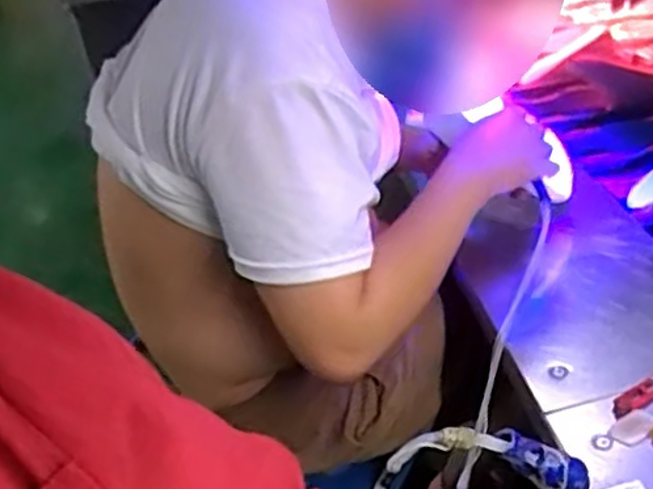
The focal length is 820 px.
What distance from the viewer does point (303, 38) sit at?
2.435ft

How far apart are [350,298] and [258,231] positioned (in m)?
0.101

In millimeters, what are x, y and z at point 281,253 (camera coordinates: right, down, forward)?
(-39, 9, 749)

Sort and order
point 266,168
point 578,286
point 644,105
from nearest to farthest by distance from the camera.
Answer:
point 266,168 < point 578,286 < point 644,105

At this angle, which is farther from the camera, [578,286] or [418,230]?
[578,286]

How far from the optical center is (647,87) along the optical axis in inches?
59.60

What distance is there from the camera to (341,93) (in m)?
0.747

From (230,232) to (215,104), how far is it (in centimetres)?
11.3

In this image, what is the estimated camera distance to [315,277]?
0.750 m

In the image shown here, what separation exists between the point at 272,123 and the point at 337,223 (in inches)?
4.02

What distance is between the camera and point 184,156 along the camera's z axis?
0.792 metres

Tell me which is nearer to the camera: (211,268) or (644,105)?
(211,268)

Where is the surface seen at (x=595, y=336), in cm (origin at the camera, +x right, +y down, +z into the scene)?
(28.8, 9.8, 84.8)

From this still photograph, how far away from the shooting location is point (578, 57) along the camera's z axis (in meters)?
1.554

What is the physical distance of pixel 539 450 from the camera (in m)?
0.559

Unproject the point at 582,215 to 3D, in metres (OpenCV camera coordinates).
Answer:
(0.347, -0.040, 1.083)

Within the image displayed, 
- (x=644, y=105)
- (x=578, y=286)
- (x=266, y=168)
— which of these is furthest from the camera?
(x=644, y=105)

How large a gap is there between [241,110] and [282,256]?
13.0 cm

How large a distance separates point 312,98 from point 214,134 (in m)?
0.091

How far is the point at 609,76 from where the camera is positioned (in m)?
1.536

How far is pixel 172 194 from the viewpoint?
0.810 metres

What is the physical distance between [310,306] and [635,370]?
0.323 meters

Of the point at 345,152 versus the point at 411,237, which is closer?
the point at 345,152
